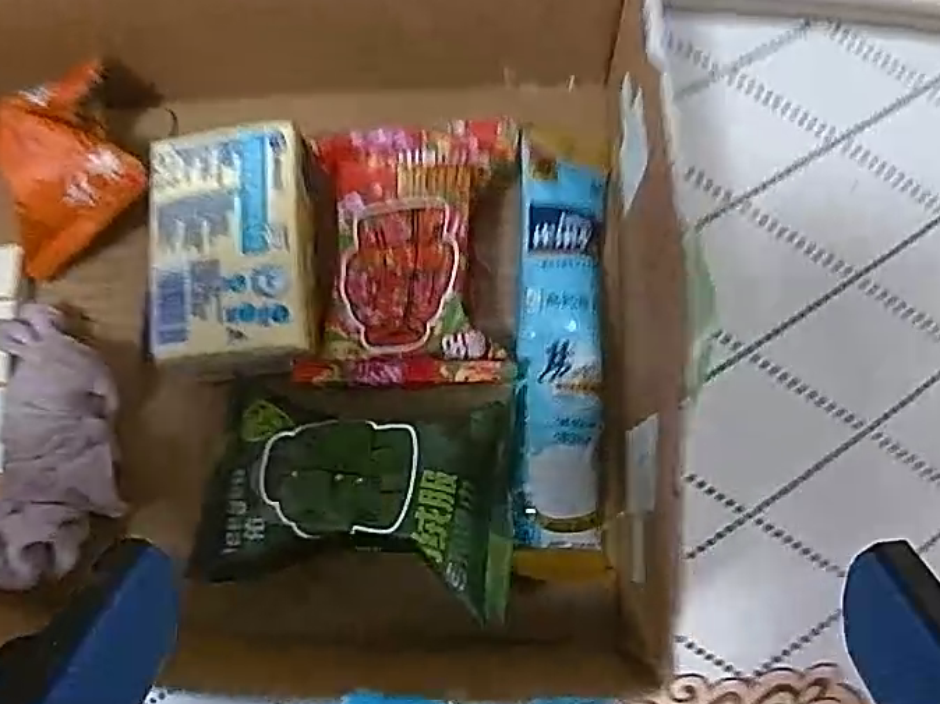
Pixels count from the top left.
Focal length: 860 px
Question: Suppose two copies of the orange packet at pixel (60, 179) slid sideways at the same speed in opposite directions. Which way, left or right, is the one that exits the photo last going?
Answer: right

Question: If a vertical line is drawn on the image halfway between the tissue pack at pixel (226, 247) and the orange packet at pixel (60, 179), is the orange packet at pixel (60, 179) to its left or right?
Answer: left

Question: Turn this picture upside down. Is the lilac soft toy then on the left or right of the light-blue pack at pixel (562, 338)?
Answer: right

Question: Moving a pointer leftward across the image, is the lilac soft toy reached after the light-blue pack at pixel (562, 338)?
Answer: yes

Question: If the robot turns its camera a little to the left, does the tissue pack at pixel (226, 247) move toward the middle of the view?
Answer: yes

